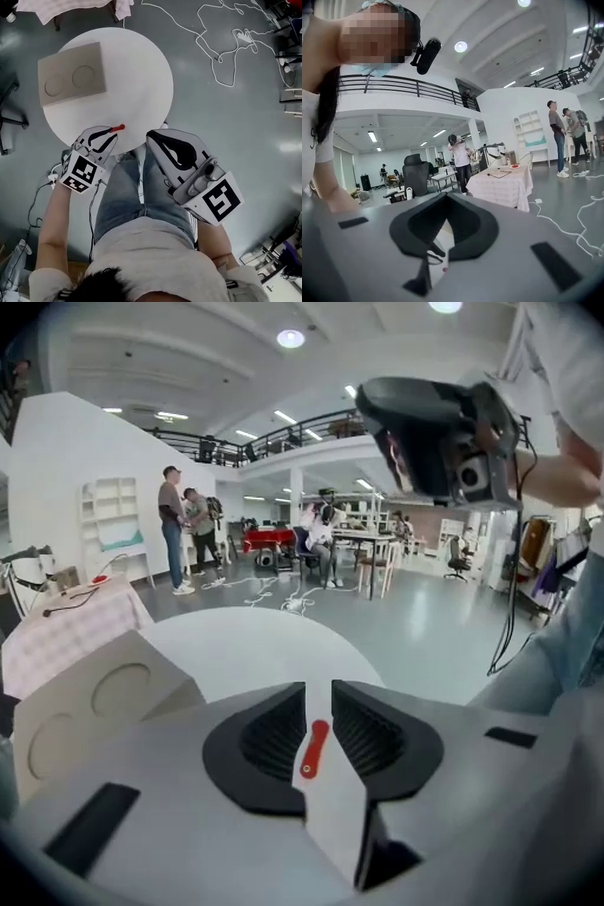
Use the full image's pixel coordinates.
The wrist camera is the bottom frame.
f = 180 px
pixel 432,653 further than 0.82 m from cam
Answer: Yes
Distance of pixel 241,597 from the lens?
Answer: 202.6 cm
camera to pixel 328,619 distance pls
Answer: 163.1 cm
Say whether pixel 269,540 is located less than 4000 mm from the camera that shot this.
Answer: Yes
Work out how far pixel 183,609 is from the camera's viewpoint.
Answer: 176.1 cm
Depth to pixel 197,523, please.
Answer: 249.6 cm
